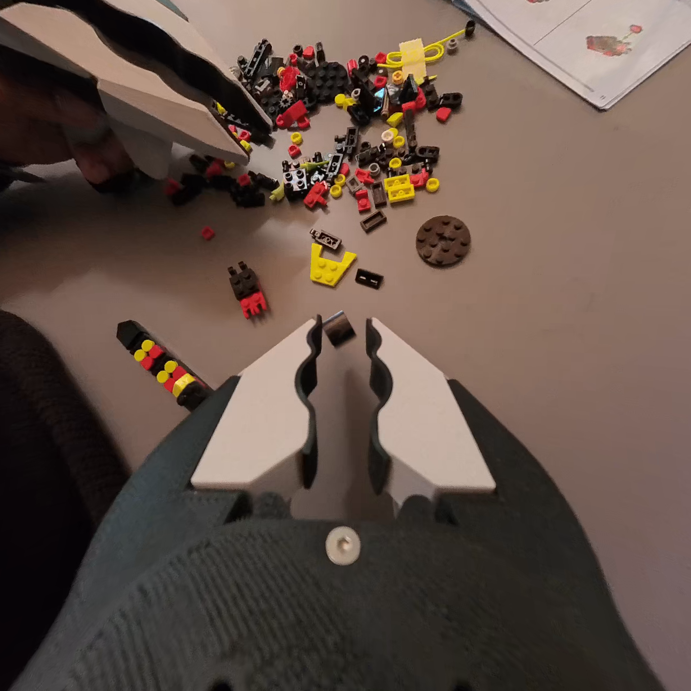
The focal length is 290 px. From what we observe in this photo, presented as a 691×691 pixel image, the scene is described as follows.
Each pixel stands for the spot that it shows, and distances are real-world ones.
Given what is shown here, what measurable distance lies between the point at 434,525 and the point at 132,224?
11.17 inches

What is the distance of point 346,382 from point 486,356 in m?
0.082

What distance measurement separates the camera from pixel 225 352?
0.195 metres

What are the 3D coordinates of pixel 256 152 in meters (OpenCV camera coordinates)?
(-0.067, -0.145, 0.218)

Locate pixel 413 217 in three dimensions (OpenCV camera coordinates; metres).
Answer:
(0.044, -0.083, 0.187)

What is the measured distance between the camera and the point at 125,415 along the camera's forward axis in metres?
0.200

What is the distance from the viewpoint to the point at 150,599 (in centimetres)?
4.4

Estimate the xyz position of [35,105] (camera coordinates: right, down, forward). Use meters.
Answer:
(-0.154, -0.119, 0.144)

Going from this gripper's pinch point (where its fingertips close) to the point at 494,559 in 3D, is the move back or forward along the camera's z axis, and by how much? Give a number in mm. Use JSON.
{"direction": "back", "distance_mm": 104}

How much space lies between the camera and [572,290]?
0.162 meters

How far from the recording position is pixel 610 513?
142 mm

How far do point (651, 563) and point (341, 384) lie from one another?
0.558 ft

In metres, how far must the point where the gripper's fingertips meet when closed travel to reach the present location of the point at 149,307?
0.155

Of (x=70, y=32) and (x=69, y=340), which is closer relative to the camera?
(x=70, y=32)

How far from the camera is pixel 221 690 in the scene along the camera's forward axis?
0.038 meters

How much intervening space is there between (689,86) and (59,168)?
1.495ft

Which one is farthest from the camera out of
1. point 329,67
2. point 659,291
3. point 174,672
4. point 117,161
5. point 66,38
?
point 329,67

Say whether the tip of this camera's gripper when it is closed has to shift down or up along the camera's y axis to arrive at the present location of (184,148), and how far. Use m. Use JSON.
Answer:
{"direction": "up", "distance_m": 0.142}

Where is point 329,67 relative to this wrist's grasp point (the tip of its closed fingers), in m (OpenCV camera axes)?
(-0.012, -0.192, 0.062)

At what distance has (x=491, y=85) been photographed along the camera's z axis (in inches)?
7.56

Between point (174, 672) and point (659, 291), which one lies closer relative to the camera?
point (174, 672)

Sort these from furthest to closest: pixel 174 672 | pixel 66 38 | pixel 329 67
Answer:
1. pixel 329 67
2. pixel 66 38
3. pixel 174 672

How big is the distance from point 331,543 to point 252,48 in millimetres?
340

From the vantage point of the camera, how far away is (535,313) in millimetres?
163

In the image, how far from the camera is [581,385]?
6.03 inches

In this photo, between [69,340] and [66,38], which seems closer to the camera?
[66,38]

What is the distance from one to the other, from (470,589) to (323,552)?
0.078 ft
